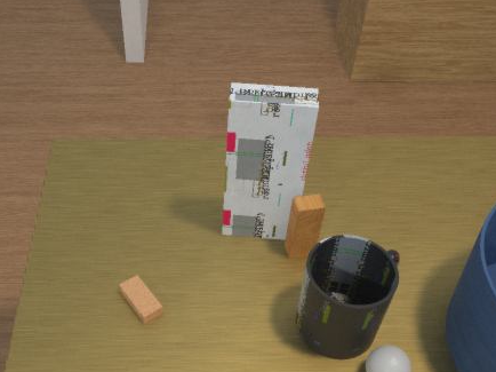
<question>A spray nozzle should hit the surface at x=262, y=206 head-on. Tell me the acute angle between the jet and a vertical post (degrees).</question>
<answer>90</answer>
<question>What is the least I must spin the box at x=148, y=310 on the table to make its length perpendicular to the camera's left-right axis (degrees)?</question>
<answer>42</answer>
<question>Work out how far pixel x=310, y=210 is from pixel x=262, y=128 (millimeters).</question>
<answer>107</answer>
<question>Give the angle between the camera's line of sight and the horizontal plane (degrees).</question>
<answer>45</answer>
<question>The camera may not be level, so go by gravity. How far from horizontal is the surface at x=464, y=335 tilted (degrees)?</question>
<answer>87</answer>
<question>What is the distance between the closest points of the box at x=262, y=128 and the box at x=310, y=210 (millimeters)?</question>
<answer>4</answer>
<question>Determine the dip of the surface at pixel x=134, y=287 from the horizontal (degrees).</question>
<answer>0</answer>
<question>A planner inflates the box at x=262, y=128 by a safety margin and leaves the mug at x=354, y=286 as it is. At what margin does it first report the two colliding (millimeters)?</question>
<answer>76</answer>
